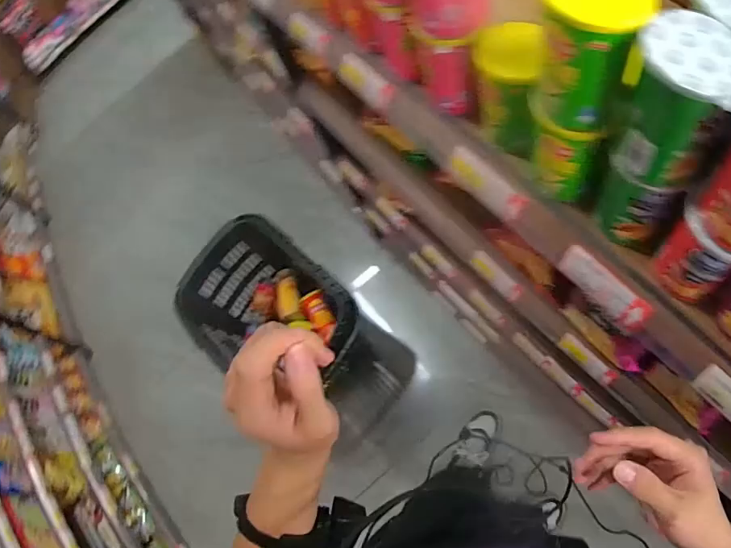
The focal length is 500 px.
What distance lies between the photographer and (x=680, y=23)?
0.218 meters

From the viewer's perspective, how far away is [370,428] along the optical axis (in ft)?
5.115

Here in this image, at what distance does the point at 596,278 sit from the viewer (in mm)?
416

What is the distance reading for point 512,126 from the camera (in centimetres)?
40.4

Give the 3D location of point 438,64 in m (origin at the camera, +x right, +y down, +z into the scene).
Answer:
(0.061, -0.195, 0.433)

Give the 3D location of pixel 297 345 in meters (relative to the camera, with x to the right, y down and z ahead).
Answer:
(-0.042, 0.043, 0.295)

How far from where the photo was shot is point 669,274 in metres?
0.350

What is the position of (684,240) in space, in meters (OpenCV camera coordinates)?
(0.239, -0.023, 0.318)

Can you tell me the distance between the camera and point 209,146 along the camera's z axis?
8.120 feet

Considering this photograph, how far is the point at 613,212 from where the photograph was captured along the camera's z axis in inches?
15.02

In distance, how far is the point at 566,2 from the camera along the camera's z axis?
0.772 feet

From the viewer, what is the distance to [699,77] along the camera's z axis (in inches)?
8.03
